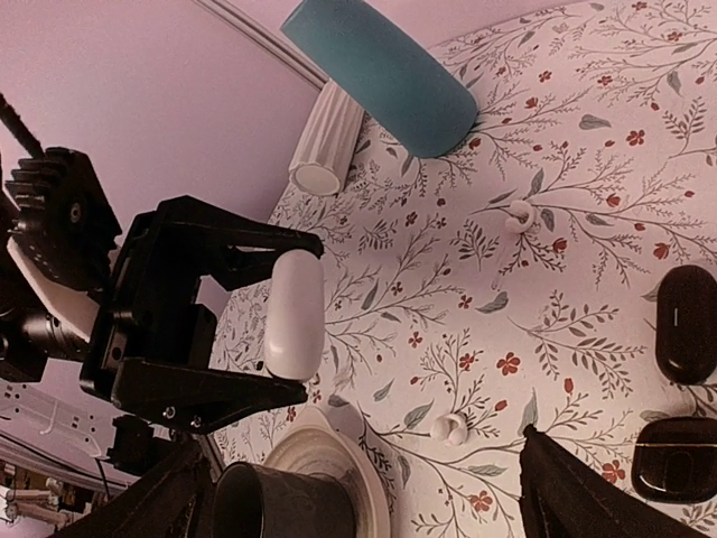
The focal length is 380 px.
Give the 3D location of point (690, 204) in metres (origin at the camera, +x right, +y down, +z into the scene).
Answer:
(0.216, -0.041, 0.182)

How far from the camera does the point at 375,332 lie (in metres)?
0.36

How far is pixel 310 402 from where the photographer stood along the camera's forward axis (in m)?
0.38

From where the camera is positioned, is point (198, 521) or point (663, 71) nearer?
point (198, 521)

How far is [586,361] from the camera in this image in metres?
0.20

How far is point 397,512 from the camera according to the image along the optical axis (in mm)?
249

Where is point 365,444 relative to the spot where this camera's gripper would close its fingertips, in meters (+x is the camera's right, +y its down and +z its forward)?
(0.004, 0.100, 0.212)

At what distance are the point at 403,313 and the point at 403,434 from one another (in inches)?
4.32

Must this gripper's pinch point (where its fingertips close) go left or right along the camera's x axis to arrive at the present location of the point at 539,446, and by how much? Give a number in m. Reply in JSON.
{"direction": "right", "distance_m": 0.043}

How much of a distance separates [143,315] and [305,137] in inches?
16.88

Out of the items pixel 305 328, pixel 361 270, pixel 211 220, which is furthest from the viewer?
pixel 361 270

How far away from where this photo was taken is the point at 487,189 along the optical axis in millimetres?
332

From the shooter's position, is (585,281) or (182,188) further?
(182,188)

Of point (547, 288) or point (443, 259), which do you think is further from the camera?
point (443, 259)

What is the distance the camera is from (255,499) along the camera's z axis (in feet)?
0.82

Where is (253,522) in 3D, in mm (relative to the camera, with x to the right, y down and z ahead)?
(-82, 197, 241)

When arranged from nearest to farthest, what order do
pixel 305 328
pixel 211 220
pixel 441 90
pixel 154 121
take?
pixel 305 328, pixel 211 220, pixel 441 90, pixel 154 121

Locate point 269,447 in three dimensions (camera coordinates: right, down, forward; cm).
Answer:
(-10.5, 20.9, 40.1)

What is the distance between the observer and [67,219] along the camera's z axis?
107 millimetres

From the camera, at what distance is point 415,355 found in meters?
0.31

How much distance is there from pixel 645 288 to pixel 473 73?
35.4 cm

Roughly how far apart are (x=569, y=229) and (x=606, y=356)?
0.329ft

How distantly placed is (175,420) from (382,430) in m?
0.20

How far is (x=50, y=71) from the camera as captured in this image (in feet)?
1.58

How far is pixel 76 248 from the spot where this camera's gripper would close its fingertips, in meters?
0.12

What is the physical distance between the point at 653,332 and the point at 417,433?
185 millimetres

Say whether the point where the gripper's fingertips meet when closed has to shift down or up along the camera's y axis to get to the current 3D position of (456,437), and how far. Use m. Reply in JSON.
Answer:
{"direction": "down", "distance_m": 0.064}
